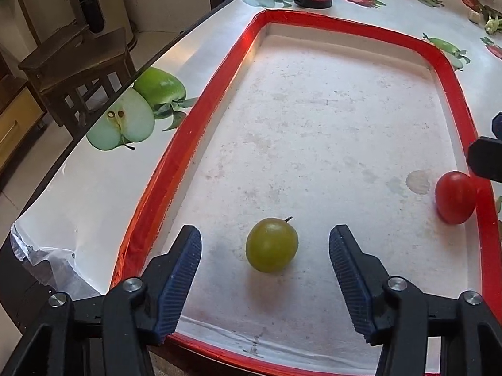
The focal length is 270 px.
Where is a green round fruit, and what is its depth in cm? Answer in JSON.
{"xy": [272, 245], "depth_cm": 12.6}
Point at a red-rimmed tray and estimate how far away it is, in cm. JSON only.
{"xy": [185, 144], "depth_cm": 16.4}
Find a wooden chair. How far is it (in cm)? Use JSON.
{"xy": [77, 69], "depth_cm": 77.8}
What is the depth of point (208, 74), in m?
0.237
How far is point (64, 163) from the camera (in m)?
0.160
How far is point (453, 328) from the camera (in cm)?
5.7
